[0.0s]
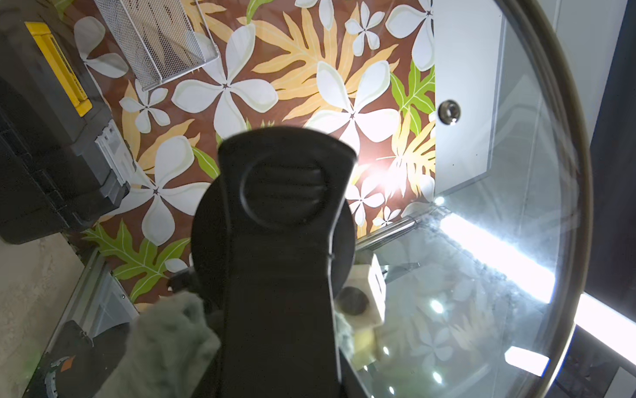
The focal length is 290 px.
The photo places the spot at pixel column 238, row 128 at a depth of 25.6 inches.
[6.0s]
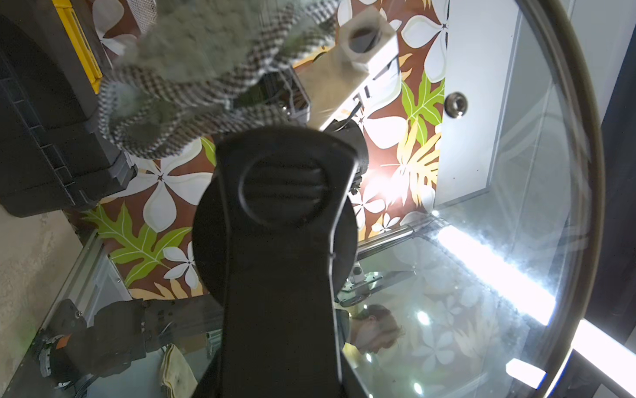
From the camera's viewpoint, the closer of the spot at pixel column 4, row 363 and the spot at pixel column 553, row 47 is the spot at pixel column 553, row 47.
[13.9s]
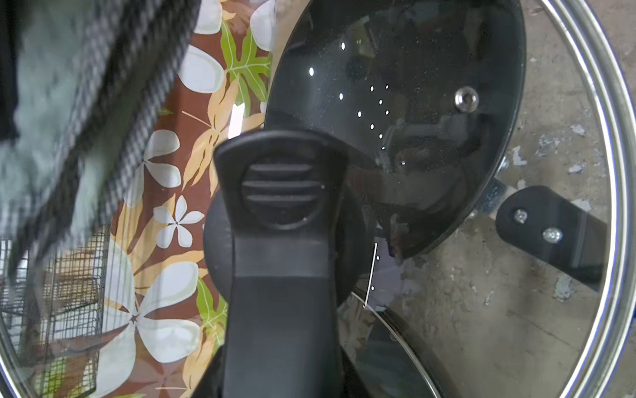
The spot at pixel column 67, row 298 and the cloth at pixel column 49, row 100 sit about 20.2 inches from each other.
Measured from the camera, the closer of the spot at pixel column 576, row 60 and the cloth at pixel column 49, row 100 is the cloth at pixel column 49, row 100.
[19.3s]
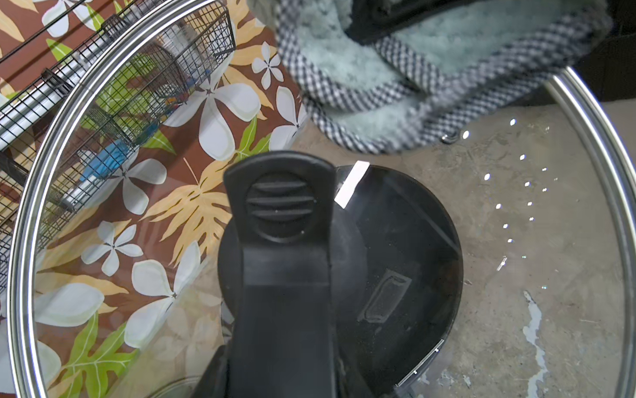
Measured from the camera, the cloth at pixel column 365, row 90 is 4.7 inches away.
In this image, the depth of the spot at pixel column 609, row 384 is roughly 11.0 inches.
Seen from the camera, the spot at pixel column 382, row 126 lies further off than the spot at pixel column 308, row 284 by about 1.2 inches.
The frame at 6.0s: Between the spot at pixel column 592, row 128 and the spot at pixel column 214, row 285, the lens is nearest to the spot at pixel column 214, row 285.
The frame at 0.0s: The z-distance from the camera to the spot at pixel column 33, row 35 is 13.3 inches.
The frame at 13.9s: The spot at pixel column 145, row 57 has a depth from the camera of 3.5 inches.
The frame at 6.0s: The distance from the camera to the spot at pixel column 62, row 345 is 15.3 inches.
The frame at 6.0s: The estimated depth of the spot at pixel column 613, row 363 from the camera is 22.5 inches.
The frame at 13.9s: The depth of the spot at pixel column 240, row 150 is 2.9 inches.
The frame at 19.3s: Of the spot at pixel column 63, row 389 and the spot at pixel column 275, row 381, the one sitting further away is the spot at pixel column 63, row 389.
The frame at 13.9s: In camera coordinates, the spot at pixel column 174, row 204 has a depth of 21.2 inches.
